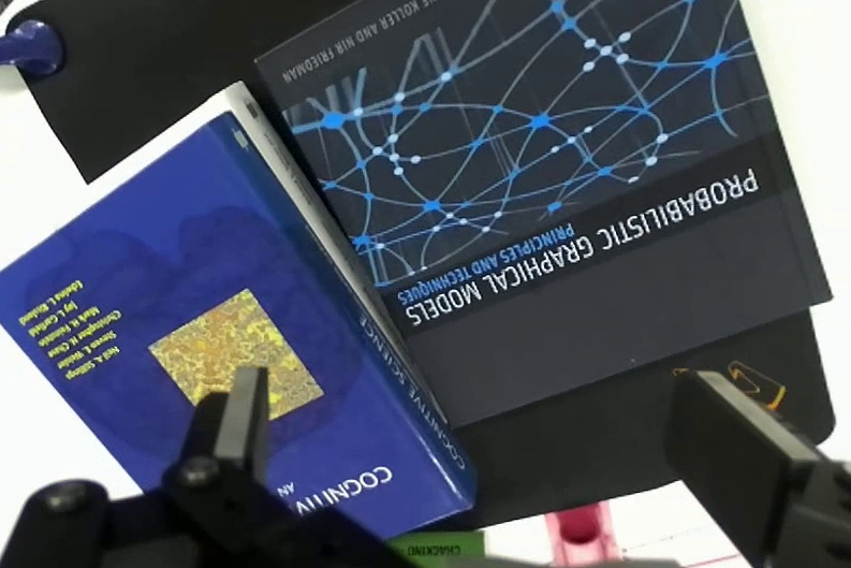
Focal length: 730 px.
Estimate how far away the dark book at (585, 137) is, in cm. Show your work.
Real size: about 20.8 cm
Edge pixels: (339, 221), (762, 78)
Size in the image = sqrt((762 - 339)^2 + (221 - 78)^2) = 447 px
Depth = focal length * real size / size in the image = 730 * 20.8 / 447 = 34.0 cm
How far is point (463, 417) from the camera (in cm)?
43.4
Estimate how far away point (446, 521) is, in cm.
52.7
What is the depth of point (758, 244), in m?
0.363
